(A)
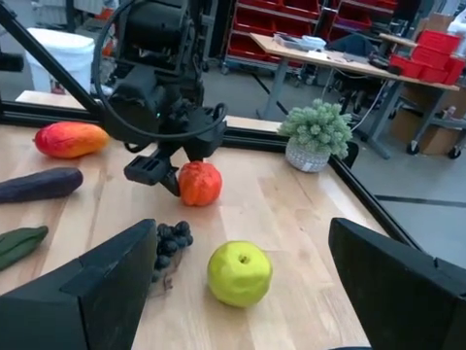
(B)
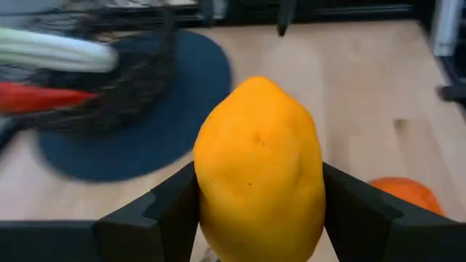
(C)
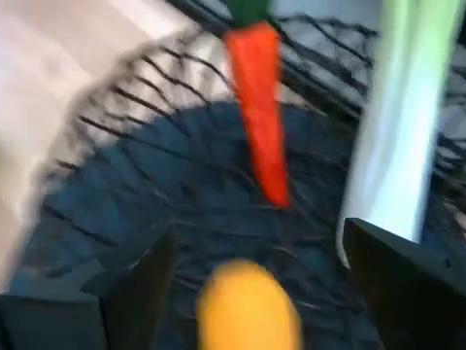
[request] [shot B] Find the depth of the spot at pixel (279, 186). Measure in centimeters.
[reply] It's roughly 7.9 centimeters from the lens.
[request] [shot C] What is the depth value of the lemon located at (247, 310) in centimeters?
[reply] Depth: 18.0 centimeters.
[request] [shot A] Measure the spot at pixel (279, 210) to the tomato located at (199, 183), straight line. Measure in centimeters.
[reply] Around 15.3 centimeters, point to point.
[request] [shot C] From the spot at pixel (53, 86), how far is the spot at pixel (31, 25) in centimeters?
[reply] Around 12.2 centimeters, point to point.
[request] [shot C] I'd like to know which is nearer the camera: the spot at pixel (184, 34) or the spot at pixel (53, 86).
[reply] Closer: the spot at pixel (53, 86)
